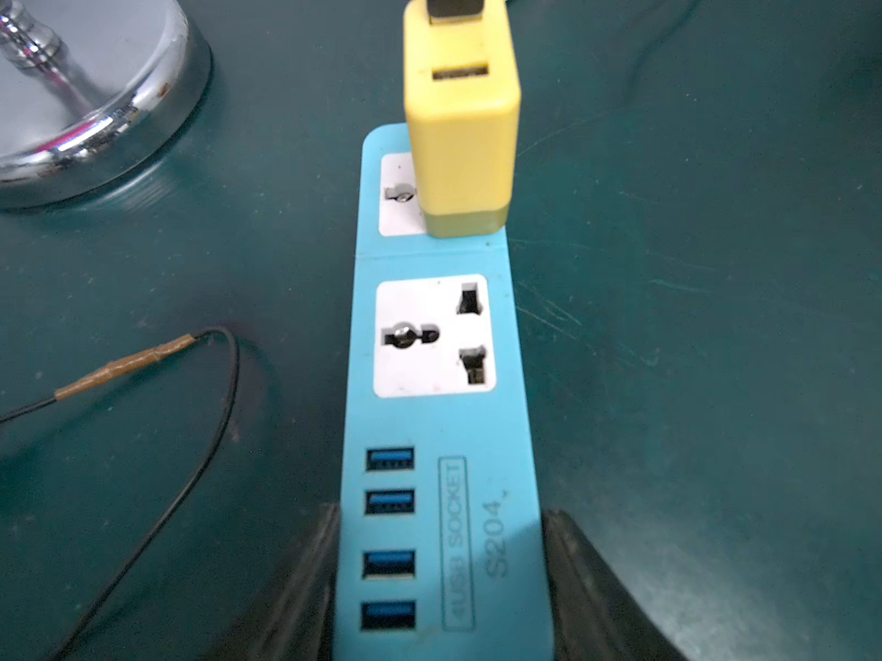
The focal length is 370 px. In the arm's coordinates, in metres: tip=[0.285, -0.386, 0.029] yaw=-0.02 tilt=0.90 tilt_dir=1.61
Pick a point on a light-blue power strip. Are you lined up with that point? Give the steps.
Light-blue power strip: at (440, 581)
Where the gripper would land if lowered straight down: (445, 533)
Offset right in the image ≈ 0.001 m
Offset up in the image ≈ -0.007 m
Image right, in the arm's axes = (cos(yaw), sin(yaw)) = (cos(-0.02), sin(-0.02)) = (1.000, -0.020)
Image up, in the arm's axes = (-sin(yaw), cos(yaw)) = (0.020, 1.000)
Move = offset right × image right + offset up × image up = 0.001 × (1.000, -0.020) + (-0.007) × (0.020, 1.000) = (0.001, -0.007) m
Target = tip + move = (0.285, -0.386) + (0.001, -0.007) = (0.286, -0.393) m
Length of the move = √(0.001² + (-0.007)²) = 0.007 m
Lined up (within 0.02 m)? 0.007 < 0.02, so yes
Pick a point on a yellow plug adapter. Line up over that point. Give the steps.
Yellow plug adapter: at (462, 76)
Where the gripper would land if lowered straight down: (445, 533)
Offset right in the image ≈ 0.007 m
Offset up in the image ≈ 0.082 m
Image right, in the arm's axes = (cos(yaw), sin(yaw)) = (cos(-0.02), sin(-0.02)) = (1.000, -0.020)
Image up, in the arm's axes = (-sin(yaw), cos(yaw)) = (0.020, 1.000)
Move = offset right × image right + offset up × image up = 0.007 × (1.000, -0.020) + 0.082 × (0.020, 1.000) = (0.009, 0.082) m
Target = tip + move = (0.285, -0.386) + (0.009, 0.082) = (0.294, -0.304) m
Length of the move = √(0.009² + 0.082²) = 0.082 m
Already lined up (within 0.02 m)? 0.082 ≥ 0.02, so no
